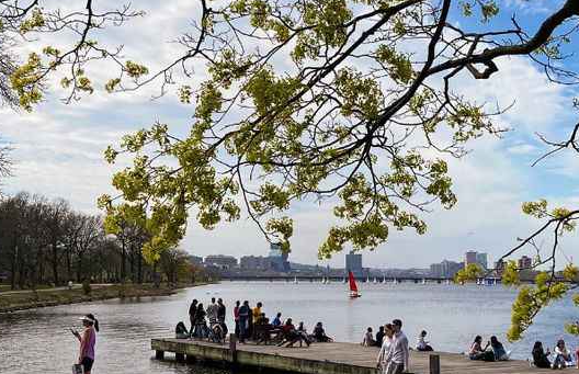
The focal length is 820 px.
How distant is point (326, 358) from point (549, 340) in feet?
123

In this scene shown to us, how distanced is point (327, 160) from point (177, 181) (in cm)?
181

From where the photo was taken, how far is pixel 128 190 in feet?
27.5

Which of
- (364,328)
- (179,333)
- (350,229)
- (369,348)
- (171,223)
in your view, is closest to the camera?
(171,223)

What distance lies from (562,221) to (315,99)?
3178 mm

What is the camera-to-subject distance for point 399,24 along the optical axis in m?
9.97

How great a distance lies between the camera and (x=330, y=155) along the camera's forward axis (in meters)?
9.32

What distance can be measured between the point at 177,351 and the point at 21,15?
35155 millimetres

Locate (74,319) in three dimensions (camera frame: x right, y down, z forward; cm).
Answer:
(-1928, 1187, 7359)

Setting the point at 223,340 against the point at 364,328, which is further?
the point at 364,328

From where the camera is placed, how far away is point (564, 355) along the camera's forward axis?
29436mm

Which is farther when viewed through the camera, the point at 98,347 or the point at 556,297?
the point at 98,347

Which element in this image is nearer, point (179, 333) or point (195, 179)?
point (195, 179)

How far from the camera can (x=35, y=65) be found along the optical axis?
915 cm

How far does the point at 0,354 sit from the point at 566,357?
96.8ft

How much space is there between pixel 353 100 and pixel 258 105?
51.8 inches

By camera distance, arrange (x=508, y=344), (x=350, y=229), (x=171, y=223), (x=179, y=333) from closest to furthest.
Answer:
(x=171, y=223)
(x=350, y=229)
(x=179, y=333)
(x=508, y=344)

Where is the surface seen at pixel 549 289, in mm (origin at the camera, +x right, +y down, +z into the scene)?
(2827, 1107, 8854)

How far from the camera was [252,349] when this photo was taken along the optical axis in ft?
122

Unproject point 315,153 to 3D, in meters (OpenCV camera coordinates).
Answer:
(0.29, -0.39, 9.29)

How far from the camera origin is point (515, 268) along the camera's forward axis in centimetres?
866

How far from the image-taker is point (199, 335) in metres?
43.8

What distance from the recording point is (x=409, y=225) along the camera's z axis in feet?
33.4
